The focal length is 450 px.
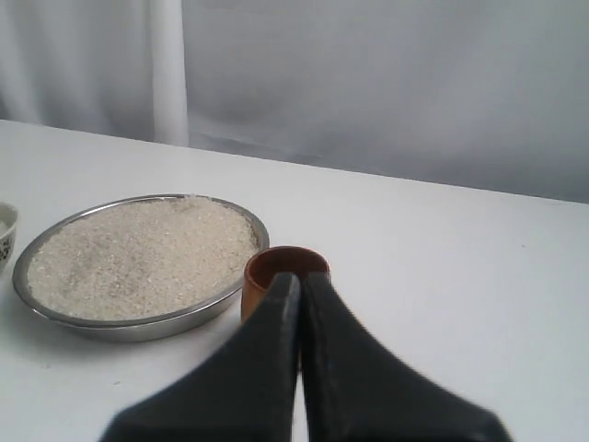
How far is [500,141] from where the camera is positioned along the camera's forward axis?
72.8cm

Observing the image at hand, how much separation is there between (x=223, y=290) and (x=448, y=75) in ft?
1.718

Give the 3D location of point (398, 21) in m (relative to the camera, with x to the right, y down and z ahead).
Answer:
(0.163, -0.285, 0.716)

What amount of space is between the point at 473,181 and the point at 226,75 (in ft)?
1.594

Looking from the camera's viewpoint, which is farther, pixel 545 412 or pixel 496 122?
pixel 496 122

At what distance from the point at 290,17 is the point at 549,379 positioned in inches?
25.55

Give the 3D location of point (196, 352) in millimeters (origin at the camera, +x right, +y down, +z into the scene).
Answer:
(-80, 122, 374)

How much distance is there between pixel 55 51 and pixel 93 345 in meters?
0.749

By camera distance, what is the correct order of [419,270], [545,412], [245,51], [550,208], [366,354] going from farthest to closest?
[245,51] > [550,208] > [419,270] > [545,412] > [366,354]

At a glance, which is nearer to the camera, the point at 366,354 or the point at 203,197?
the point at 366,354

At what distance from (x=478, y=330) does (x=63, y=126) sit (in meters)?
0.943

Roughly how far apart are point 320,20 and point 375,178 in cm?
28.4

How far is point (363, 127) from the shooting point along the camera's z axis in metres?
0.809

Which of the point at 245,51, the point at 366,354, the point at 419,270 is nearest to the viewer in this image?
the point at 366,354

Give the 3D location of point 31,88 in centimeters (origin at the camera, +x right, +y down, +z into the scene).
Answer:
(-55.5, -24.3, 97.1)

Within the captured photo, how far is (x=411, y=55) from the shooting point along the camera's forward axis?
727 mm

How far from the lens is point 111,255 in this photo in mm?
425

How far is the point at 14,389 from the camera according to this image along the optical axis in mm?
337

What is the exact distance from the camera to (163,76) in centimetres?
83.4

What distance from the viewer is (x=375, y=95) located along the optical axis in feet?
2.545

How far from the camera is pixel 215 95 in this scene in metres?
0.891

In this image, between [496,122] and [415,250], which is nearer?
[415,250]

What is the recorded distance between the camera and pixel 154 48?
32.24 inches
